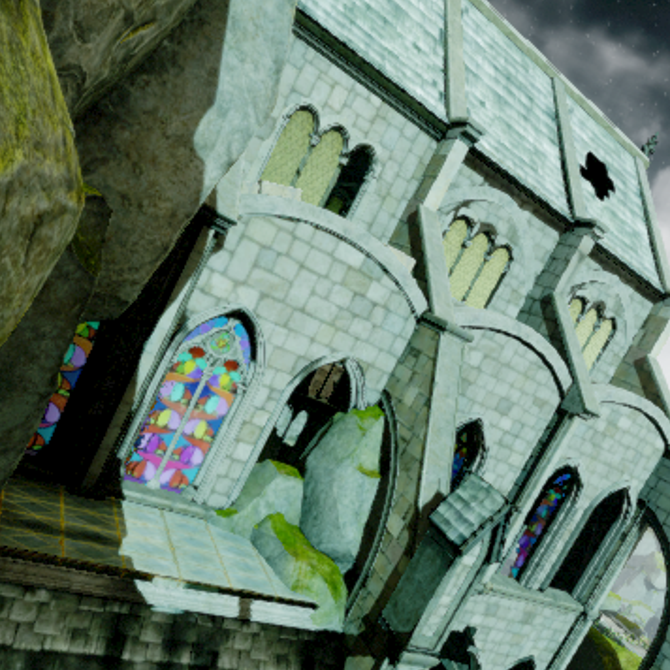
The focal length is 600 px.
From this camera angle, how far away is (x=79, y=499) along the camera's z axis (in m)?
11.9

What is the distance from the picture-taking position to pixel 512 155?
19.4 m

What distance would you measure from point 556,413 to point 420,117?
9.26m

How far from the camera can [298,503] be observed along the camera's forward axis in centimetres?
1422

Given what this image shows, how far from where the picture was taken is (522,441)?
17506 mm

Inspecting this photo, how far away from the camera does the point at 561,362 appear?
672 inches

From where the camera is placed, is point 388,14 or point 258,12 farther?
point 388,14

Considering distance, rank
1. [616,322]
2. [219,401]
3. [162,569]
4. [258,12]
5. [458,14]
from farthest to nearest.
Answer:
[219,401], [616,322], [458,14], [162,569], [258,12]

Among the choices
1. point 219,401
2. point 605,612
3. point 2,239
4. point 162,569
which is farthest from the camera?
point 605,612

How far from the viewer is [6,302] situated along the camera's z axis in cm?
149

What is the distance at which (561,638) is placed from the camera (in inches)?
812

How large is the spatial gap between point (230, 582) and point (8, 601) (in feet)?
12.9

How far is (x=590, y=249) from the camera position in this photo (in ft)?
64.5

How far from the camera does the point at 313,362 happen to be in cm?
1382

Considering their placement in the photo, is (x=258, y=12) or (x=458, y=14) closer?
(x=258, y=12)

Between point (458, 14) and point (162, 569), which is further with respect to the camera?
point (458, 14)

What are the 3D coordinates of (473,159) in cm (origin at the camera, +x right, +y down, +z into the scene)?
(414, -517, 1819)

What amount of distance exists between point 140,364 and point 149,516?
3.35 meters

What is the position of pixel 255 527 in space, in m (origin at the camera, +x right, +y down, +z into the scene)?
(-1.83, 4.50, 13.72)

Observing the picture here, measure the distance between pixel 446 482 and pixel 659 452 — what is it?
37.8 ft

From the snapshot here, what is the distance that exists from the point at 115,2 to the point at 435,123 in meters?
12.8

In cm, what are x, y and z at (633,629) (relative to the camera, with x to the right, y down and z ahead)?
(2716, 2683, 5304)

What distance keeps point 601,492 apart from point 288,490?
37.5 feet
